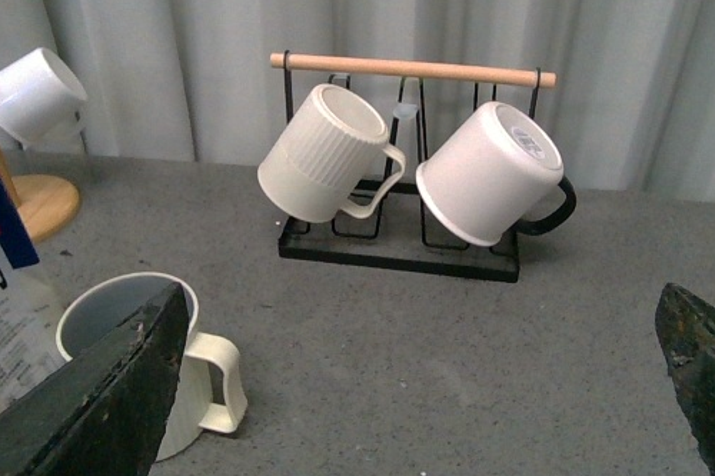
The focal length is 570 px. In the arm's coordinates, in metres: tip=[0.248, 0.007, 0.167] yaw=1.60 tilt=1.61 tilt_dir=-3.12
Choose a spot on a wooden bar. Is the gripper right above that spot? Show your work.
Wooden bar: pixel (301, 62)
Where the gripper would land: below the picture
Gap right in the picture ≈ -0.066 m
Gap up in the picture ≈ 0.417 m
Picture right, in the arm's axes = (cos(yaw), sin(yaw)) = (cos(1.60), sin(1.60)) = (-0.029, 1.000)
Picture up, in the arm's axes = (-sin(yaw), cos(yaw)) = (-1.000, -0.029)
Move = gap right × picture right + gap up × picture up = -0.066 × (-0.029, 1.000) + 0.417 × (-1.000, -0.029) = (-0.415, -0.078) m
Target = tip + move = (0.248, 0.007) + (-0.415, -0.078) = (-0.167, -0.071) m
Length of the move = √((-0.415)² + (-0.078)²) = 0.422 m
Lined up (within 0.02 m)? 0.422 ≥ 0.02, so no
